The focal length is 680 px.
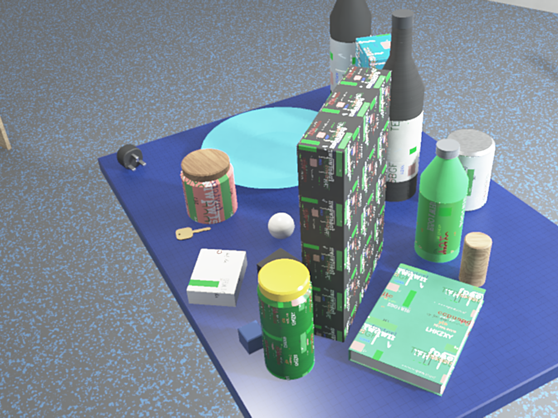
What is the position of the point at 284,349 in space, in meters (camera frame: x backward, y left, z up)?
(-0.789, -0.006, -0.164)

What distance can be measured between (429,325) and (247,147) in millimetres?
529

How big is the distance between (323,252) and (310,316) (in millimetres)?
75

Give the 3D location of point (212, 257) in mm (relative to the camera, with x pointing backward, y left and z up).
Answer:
(-977, 96, -70)

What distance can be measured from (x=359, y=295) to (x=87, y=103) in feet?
6.84

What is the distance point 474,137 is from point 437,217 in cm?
17.7

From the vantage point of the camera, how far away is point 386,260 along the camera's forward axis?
99.0cm

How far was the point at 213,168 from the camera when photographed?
3.378ft

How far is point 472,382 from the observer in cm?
81.4

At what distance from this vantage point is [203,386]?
157.9cm

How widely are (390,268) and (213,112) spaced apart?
1733 millimetres

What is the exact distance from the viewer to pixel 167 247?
3.416 ft

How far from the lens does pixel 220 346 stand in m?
0.88

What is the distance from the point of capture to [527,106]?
8.175 feet

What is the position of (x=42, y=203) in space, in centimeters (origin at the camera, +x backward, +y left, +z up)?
(-219.0, 77.2, 1.8)

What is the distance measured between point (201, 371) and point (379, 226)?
82.5 centimetres

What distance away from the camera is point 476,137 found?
40.72 inches

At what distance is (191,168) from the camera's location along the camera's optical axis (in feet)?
3.39
